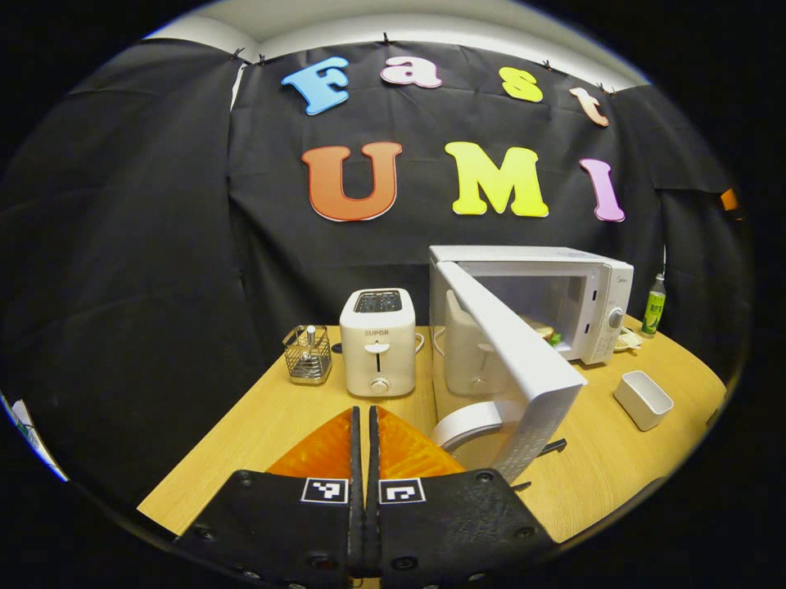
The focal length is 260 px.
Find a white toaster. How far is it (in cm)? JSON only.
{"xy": [377, 320], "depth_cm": 37.0}
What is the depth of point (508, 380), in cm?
10.3
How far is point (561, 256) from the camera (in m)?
0.38
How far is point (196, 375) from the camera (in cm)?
59.4
